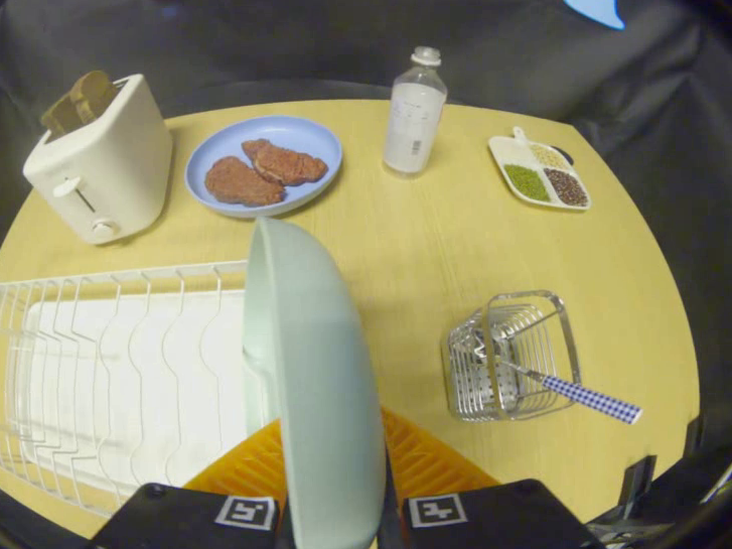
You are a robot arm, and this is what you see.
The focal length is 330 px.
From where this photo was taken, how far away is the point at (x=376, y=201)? 38.3 centimetres
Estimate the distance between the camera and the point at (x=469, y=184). 41.2 centimetres
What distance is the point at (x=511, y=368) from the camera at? 27.3 centimetres
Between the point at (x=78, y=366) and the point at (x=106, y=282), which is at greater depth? The point at (x=106, y=282)
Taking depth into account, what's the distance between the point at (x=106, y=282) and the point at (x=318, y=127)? 35.6 centimetres
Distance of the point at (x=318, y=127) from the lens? 40.8 centimetres
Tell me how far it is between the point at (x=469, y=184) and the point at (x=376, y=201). 13.6 centimetres
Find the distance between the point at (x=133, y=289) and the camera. 29.7 centimetres
